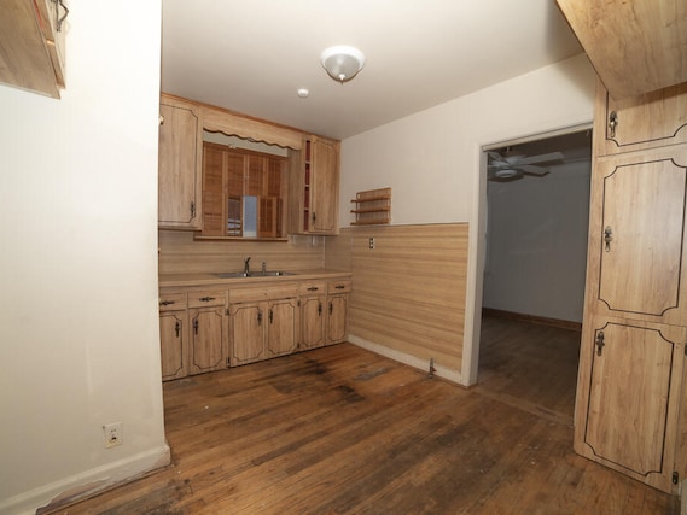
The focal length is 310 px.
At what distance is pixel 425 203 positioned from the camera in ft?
10.3

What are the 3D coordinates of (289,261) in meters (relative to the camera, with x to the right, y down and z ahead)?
(-0.73, 0.05, 4.12)

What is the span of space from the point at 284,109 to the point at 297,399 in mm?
2746

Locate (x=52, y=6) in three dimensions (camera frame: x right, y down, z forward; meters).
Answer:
(-1.00, -0.86, 1.03)

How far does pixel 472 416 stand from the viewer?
7.73 feet

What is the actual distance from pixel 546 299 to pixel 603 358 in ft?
13.1

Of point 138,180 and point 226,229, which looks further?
point 226,229

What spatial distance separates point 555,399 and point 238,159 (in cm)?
392

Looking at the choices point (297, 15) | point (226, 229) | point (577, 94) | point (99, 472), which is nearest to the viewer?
point (99, 472)

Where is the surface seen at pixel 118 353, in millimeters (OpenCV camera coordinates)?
(-1144, 491, 1538)

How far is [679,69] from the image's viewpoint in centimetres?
139

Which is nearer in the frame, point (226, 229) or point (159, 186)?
point (159, 186)

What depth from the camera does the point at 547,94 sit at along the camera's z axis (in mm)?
2323

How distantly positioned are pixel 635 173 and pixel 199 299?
3255 mm

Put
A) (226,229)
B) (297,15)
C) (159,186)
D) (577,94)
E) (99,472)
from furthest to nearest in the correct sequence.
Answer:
(226,229), (159,186), (577,94), (297,15), (99,472)

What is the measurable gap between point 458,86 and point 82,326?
3095 millimetres

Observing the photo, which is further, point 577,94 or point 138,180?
point 577,94

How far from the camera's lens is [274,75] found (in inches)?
97.5

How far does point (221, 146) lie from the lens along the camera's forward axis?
11.3ft

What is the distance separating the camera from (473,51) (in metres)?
2.16

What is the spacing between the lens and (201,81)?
2575 mm

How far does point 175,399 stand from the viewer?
7.95 feet

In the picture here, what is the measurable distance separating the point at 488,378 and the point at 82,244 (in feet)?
10.9
